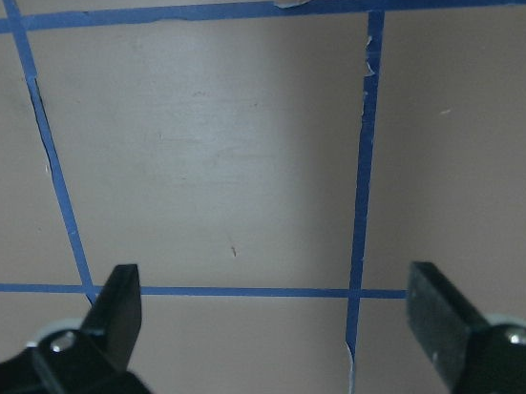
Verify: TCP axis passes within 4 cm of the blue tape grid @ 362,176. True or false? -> False.
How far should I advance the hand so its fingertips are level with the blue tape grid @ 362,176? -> Something like 17.6 cm.
